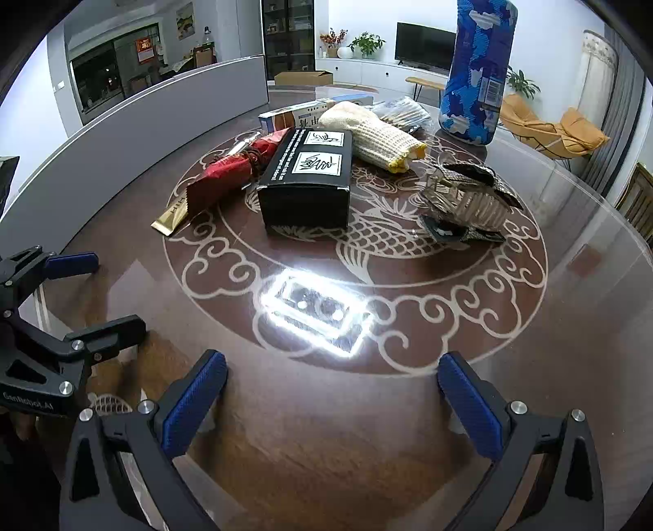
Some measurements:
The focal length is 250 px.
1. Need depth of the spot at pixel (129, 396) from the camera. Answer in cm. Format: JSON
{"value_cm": 10.3}
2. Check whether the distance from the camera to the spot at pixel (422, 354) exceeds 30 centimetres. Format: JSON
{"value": false}
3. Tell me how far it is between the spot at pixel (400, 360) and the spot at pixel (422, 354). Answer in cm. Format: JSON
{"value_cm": 1.2}
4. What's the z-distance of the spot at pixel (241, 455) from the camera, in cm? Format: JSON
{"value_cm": 9.1}
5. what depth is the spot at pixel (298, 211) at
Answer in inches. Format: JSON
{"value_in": 6.5}
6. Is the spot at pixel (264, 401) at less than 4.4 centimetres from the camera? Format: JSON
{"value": false}
